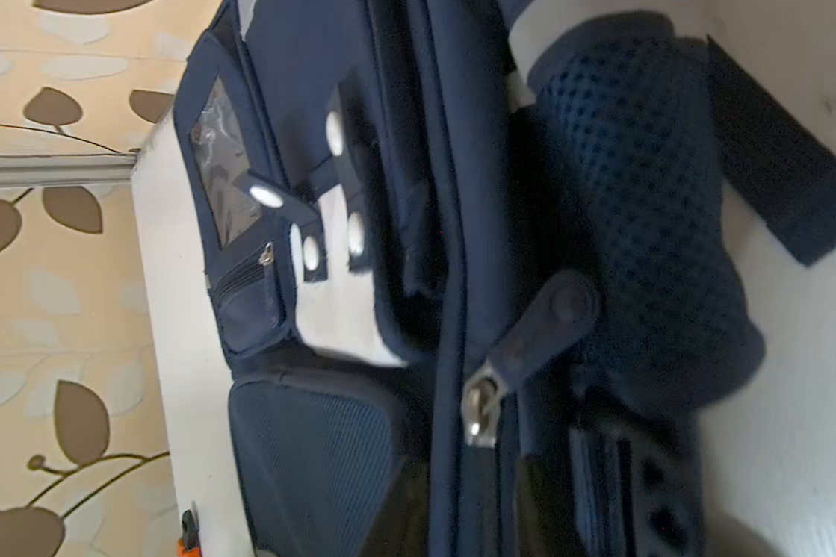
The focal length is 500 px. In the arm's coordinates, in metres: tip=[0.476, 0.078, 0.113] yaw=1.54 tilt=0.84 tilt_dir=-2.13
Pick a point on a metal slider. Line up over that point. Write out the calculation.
Metal slider: at (478, 409)
Going straight down, the gripper lands at: (548, 434)
Offset right in the image ≈ -0.010 m
Offset up in the image ≈ 0.006 m
Image right, in the arm's axes = (cos(yaw), sin(yaw)) = (cos(1.54), sin(1.54)) = (0.031, 1.000)
Image up, in the arm's axes = (-sin(yaw), cos(yaw)) = (-1.000, 0.031)
Move = offset right × image right + offset up × image up = -0.010 × (0.031, 1.000) + 0.006 × (-1.000, 0.031) = (-0.006, -0.010) m
Goal = tip + move = (0.476, 0.078) + (-0.006, -0.010) = (0.470, 0.068) m
Distance to move = √((-0.006)² + (-0.010)²) = 0.012 m
Lined up to begin with (within 0.02 m)? 0.012 < 0.02, so yes
